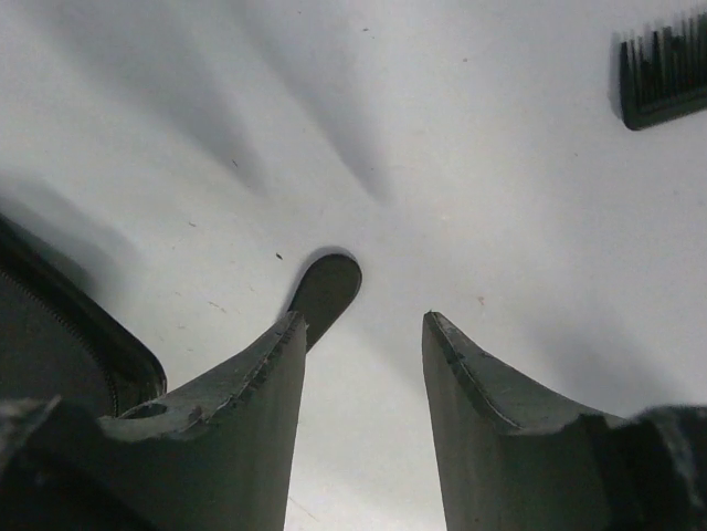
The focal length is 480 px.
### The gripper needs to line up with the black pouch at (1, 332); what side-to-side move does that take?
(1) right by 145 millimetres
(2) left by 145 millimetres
(2)

